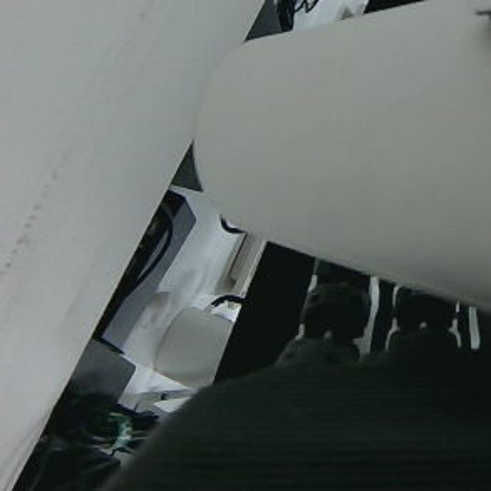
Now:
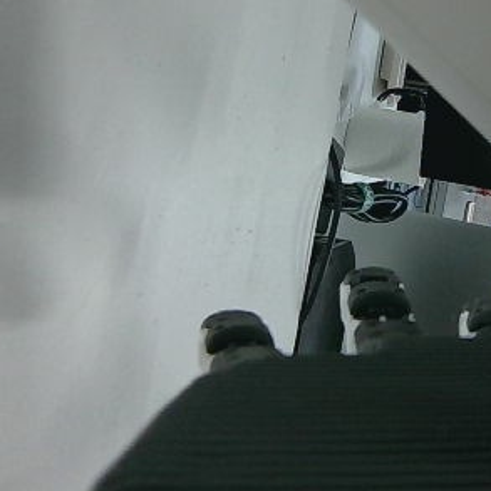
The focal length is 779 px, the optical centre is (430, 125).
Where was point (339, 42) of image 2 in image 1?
[89, 302]
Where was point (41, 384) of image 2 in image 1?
out of view
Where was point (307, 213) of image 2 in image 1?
[2, 471]
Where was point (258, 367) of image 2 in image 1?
on the gripper
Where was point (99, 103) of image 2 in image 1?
out of view
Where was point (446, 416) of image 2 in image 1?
on the gripper
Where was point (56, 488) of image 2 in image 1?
out of view
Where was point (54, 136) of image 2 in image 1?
out of view
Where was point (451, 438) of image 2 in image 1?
on the gripper
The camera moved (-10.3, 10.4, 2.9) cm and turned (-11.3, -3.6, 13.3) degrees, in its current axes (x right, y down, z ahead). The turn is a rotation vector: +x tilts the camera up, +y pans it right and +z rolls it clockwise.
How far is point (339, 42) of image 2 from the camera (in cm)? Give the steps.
Same point in image 1: (89, 302)
Lens distortion: small
With the camera's turn undone = (89, 302) rotated by (11.3, 3.6, -13.3) degrees = (185, 208)
Disparity in y = 208 - 42 = 166 px
Pixels from centre = 208 - 125 = 83 px
Depth = (focal length * move down - pixels from centre * move ahead) / disparity = (779 * 10.4 - 83 * 2.9) / 166 = (8101.6 - 240.7) / 166 = 7860.9 / 166 = 47.4 cm
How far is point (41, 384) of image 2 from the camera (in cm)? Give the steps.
Same point in image 1: out of view, so can't triangulate
Estimated depth ~ 22.2 cm
